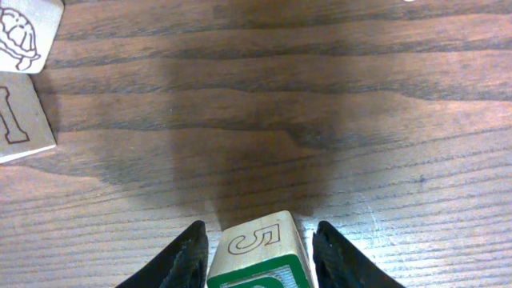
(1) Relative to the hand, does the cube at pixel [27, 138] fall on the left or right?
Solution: left
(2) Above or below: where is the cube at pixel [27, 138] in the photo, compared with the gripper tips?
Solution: above
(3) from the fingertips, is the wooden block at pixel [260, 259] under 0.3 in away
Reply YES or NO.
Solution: NO
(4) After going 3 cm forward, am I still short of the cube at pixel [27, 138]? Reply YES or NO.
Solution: NO
